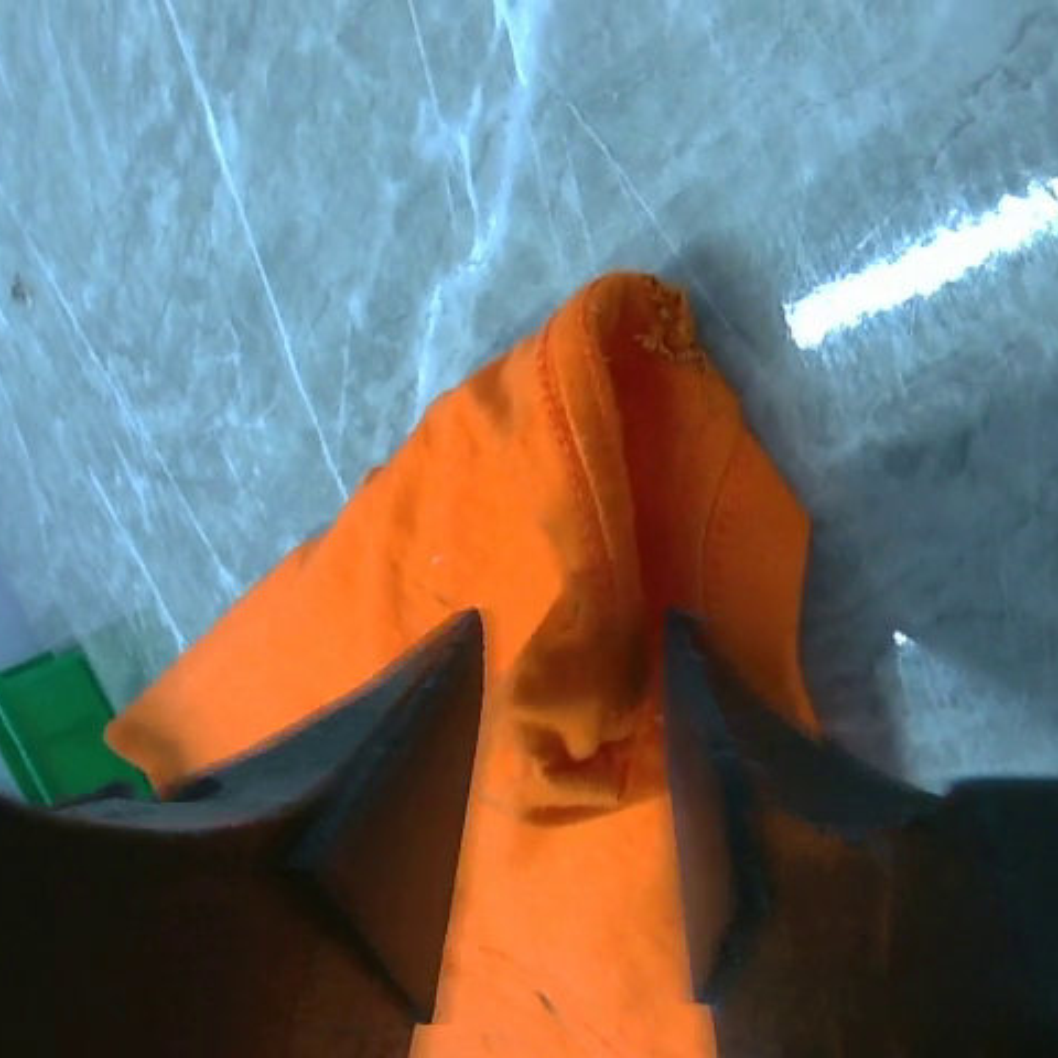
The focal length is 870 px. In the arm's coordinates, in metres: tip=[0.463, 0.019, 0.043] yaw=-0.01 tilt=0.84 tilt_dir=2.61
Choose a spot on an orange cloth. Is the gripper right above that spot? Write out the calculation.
Orange cloth: pixel (587, 490)
Spot straight below the gripper: (571, 631)
Error right in the picture ≈ 0.006 m
Error up in the picture ≈ 0.030 m
Picture right, in the arm's axes = (cos(yaw), sin(yaw)) = (cos(-0.01), sin(-0.01)) = (1.000, -0.010)
Picture up, in the arm's axes = (-sin(yaw), cos(yaw)) = (0.010, 1.000)
Move = error right · picture right + error up · picture up = 0.006 · (1.000, -0.010) + 0.030 · (0.010, 1.000) = (0.006, 0.030) m
Goal = tip + move = (0.463, 0.019) + (0.006, 0.030) = (0.469, 0.049) m
Length of the move = √(0.006² + 0.030²) = 0.031 m
Lined up (within 0.02 m)? 0.031 ≥ 0.02, so no
